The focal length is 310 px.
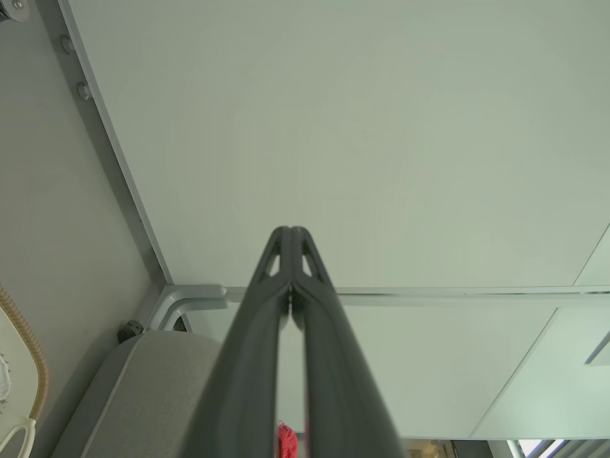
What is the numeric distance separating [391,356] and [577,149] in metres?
0.808

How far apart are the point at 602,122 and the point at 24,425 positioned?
3.490ft

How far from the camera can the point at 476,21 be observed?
511 mm

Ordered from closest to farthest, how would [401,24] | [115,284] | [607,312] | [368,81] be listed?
1. [401,24]
2. [368,81]
3. [115,284]
4. [607,312]

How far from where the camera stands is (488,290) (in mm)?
908

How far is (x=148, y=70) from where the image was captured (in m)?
0.560

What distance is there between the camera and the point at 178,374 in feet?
2.019

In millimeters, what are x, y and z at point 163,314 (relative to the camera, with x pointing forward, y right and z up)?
(876, -410, -249)

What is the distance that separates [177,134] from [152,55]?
0.156 meters

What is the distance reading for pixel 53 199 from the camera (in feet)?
1.843

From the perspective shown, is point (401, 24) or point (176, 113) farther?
point (176, 113)

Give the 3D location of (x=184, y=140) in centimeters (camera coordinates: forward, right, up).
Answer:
(64.8, -26.0, 19.2)

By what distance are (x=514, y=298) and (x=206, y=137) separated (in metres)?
0.935

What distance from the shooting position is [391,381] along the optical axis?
1211mm

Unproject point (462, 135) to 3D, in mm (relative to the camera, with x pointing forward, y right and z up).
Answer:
(632, 314, 188)

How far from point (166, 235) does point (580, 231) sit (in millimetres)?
1038

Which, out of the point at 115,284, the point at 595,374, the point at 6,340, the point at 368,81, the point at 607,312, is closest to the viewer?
the point at 6,340

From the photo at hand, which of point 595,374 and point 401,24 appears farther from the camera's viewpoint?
point 595,374

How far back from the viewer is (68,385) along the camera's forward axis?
602 millimetres

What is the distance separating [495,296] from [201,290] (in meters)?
0.854

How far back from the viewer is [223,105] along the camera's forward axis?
603 mm

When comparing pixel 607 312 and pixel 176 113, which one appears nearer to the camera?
pixel 176 113

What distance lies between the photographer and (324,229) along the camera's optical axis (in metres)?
0.795
